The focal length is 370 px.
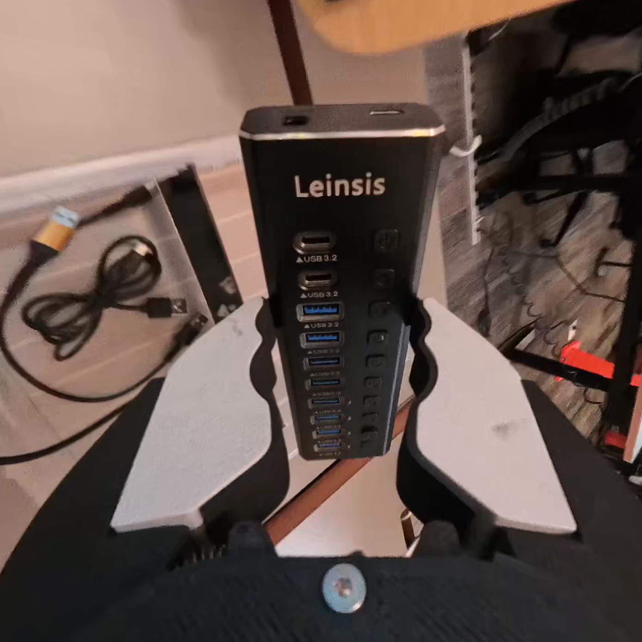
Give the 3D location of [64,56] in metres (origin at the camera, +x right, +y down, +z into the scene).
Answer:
(-0.149, -0.155, 0.233)

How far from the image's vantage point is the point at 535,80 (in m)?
1.668

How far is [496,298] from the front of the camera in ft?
6.582

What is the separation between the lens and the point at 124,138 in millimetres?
259

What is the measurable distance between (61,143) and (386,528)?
1.912 ft

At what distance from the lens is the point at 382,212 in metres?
0.103

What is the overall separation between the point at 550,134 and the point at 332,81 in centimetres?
161.0

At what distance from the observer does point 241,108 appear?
299 millimetres

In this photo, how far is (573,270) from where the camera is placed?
2558mm

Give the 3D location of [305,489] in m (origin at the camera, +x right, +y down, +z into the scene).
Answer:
(-0.017, 0.211, 0.462)

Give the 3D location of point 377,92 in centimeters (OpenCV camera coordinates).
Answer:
(5.8, -22.5, 37.0)

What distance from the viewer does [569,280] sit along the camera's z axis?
2.589m

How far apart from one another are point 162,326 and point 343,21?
0.779ft

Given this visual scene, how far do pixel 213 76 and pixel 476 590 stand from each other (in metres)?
0.331

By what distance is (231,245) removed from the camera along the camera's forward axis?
0.319 metres

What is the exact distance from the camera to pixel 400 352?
0.139 metres

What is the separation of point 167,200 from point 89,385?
5.69 inches
